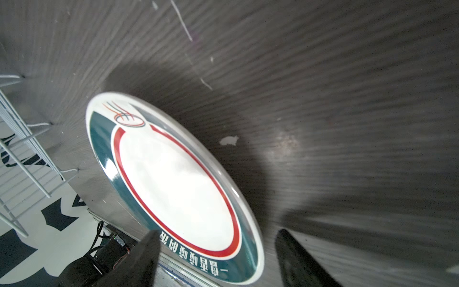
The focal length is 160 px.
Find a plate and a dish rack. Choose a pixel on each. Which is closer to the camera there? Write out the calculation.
Plate: at (179, 191), depth ≈ 13.3 cm
Dish rack: at (34, 164), depth ≈ 55.0 cm
Comparison: 13.3 < 55.0
Closer: plate
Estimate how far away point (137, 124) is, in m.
0.10
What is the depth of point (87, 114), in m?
0.12
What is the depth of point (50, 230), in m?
0.57
